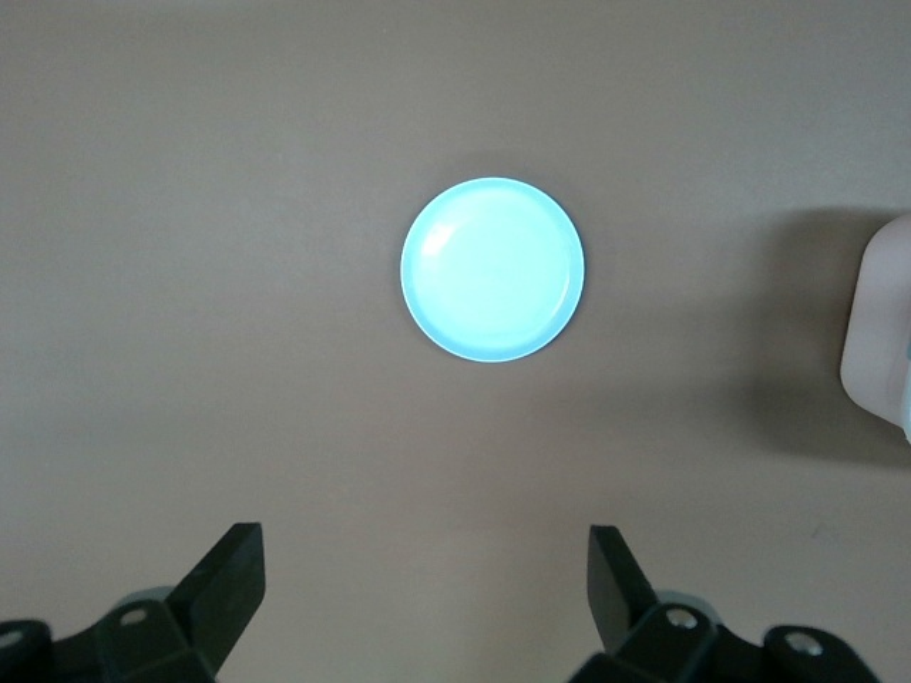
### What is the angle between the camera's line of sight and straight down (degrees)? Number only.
9

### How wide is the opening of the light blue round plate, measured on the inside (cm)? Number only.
16.9

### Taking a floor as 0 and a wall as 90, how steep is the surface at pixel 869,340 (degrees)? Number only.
82

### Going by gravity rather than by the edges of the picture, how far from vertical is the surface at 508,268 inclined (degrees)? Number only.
89

